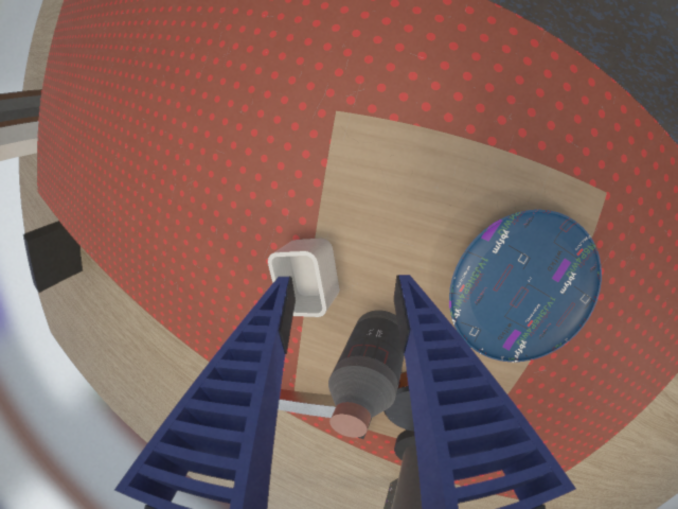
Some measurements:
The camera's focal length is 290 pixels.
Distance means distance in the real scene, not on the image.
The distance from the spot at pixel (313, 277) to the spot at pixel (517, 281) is 211 mm.
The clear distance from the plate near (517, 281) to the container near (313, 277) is 115 mm.
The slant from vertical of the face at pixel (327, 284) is 1°.
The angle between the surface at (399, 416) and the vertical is 90°.
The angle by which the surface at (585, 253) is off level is 23°.
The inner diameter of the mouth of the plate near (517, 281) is 160 mm.
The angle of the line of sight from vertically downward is 27°.
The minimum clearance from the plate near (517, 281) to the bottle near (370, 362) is 52 mm.
